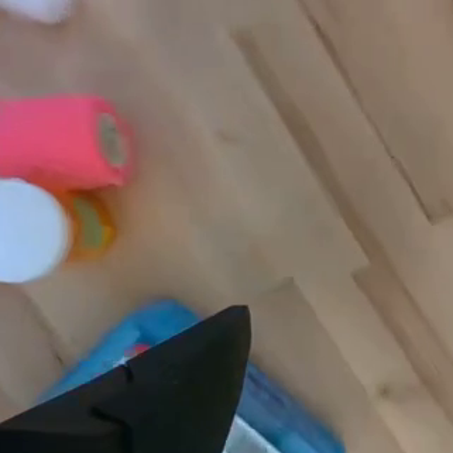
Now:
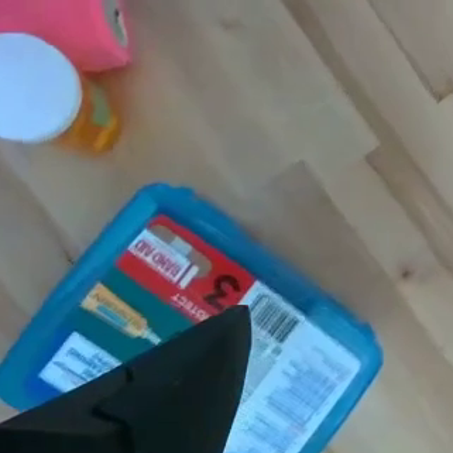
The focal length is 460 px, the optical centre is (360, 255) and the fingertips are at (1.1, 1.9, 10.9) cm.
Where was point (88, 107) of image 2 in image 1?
[77, 237]
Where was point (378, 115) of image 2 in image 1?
[370, 234]
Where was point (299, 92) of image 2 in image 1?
[293, 208]
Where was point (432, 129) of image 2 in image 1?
[424, 250]
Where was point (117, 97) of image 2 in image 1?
[112, 204]
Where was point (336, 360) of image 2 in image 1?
out of view
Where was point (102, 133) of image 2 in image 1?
[94, 249]
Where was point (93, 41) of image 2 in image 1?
[88, 166]
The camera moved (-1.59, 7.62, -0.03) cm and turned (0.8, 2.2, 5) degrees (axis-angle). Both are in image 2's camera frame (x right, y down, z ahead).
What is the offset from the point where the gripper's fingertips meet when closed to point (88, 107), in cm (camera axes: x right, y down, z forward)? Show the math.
Same point in image 1: (77, 237)
Lens distortion: small
Without the rotation = (77, 237) rotated by (-0.8, -2.2, -5) degrees = (52, 269)
Parallax in y = 269 − 107 = 162 px
Pixels from centre = 269 − 255 = 14 px
Depth = (focal length × move down − pixels from centre × move ahead) / parallax = (460 × 7.62 − 14 × (-0.03)) / 162 = (3505.2 − (-0.42)) / 162 = 3505.62 / 162 = 21.6 cm
Right of the camera ≈ -12.9 cm
Down from the camera ≈ -7.1 cm
Offset = (right, down, depth) − fingertips = (-12.9, -7.1, 21.6) − (1.1, 1.9, 10.9) = (-14.0, -9.0, 10.7) cm
Between the fingers? no
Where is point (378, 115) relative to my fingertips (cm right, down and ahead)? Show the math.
Same point in image 1: (370, 234)
Lens distortion: small
Without the rotation = (370, 234) rotated by (-0.8, -2.2, -5) degrees = (351, 240)
Parallax in y = 240 − 115 = 125 px
Pixels from centre = 240 − 255 = -15 px
Depth = (focal length × move down − pixels from centre × move ahead) / parallax = (460 × 7.62 − (-15) × (-0.03)) / 125 = (3505.2 − 0.45) / 125 = 3504.75 / 125 = 28.0 cm
Right of the camera = (x − centre x) × depth / focal length = (378 − 360) × 28.0 / 460 = 1.1 cm
Down from the camera = (y − centre y) × depth / focal length = (115 − 255) × 28.0 / 460 = -8.5 cm
Offset = (right, down, depth) − fingertips = (1.1, -8.5, 28.0) − (1.1, 1.9, 10.9) = (0.0, -10.4, 17.1) cm
Between the fingers? no
